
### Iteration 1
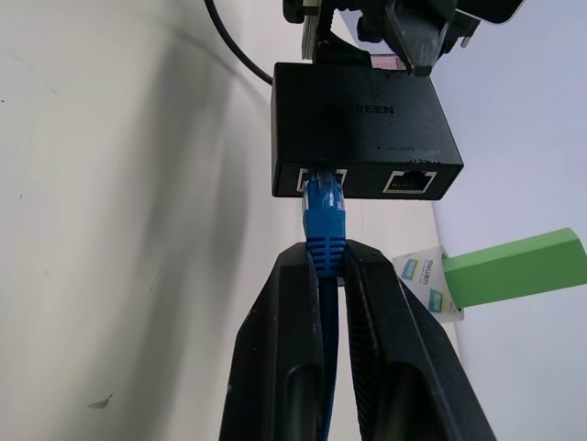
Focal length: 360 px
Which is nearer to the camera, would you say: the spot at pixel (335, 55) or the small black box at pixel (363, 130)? The small black box at pixel (363, 130)
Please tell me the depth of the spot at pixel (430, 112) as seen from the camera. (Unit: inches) 5.2in
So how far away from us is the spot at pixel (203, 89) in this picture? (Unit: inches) 9.2in

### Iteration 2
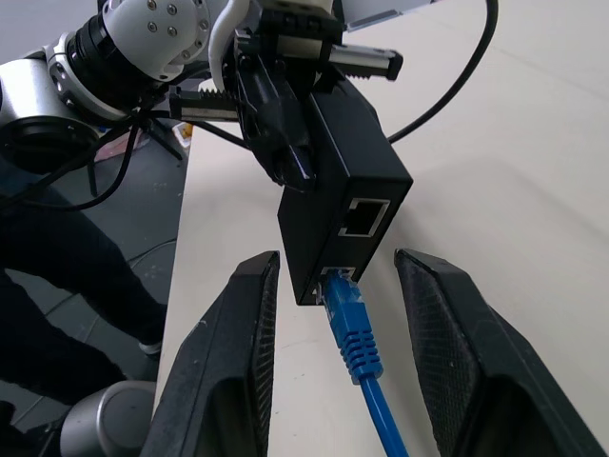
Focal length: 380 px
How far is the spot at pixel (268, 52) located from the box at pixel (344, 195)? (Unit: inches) 2.9in
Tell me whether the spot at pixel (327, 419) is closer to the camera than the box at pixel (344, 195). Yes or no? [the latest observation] No

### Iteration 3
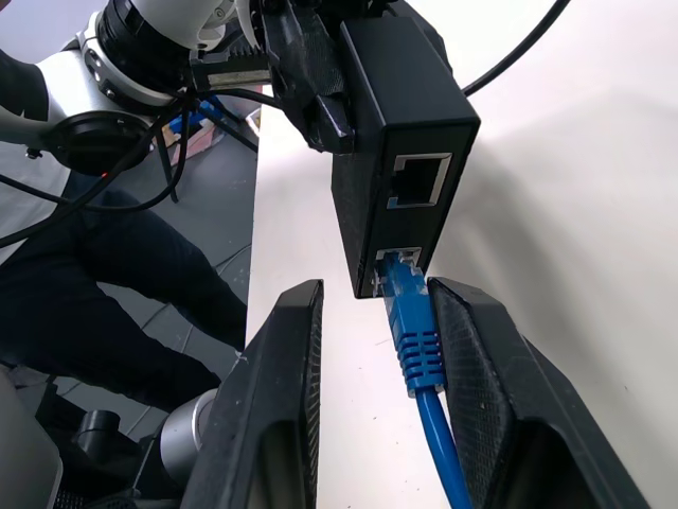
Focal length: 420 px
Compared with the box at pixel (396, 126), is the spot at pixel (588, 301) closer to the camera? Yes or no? No
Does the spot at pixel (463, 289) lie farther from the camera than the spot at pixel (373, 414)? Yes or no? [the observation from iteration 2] No
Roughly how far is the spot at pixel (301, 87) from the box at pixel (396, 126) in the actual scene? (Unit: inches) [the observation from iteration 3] 1.2in
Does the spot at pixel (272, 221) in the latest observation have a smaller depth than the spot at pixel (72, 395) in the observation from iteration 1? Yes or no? No
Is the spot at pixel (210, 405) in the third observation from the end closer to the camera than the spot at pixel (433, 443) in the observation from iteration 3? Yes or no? No
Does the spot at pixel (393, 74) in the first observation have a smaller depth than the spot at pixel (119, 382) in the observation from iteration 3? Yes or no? Yes
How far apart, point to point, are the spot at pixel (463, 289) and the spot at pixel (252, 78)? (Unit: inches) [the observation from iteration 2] 4.0in
